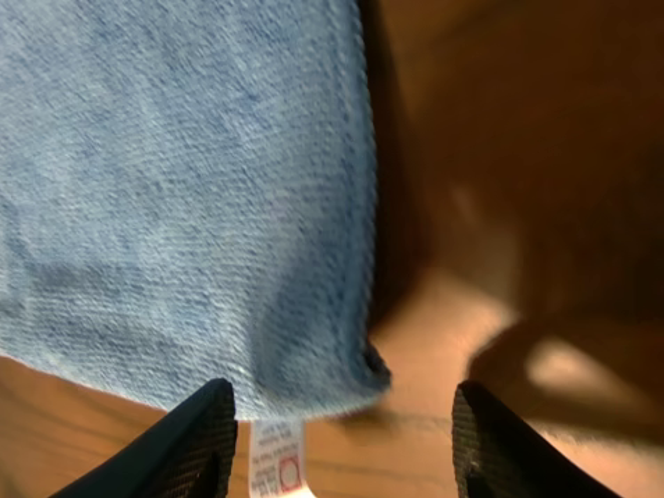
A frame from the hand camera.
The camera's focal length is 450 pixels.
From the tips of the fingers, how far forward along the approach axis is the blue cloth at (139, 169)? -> 4.4 centimeters.
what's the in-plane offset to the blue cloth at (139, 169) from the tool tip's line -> 5.3 centimeters to the left, 4.1 centimeters up.
